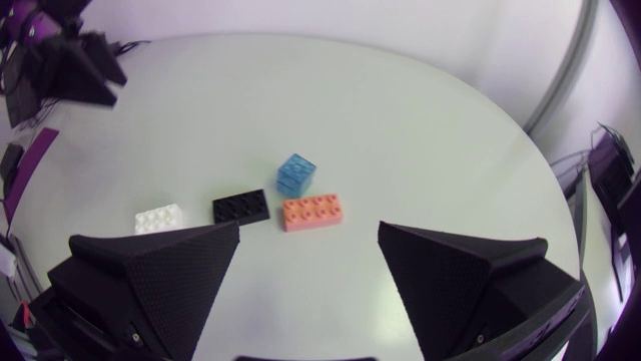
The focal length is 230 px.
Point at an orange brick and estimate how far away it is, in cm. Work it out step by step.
Position in the image: (310, 212)
Endpoints: (284, 216), (340, 208)
Size in pixels = √((340 - 284)² + (216 - 208)²) = 57 px
Actual size ≈ 6.2 cm
Distance from the camera = focal length × actual size / size in pixels = 230 × 6.2 / 57 = 25.0 cm
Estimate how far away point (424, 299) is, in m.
0.066
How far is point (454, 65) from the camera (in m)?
0.577
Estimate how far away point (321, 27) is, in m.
0.607
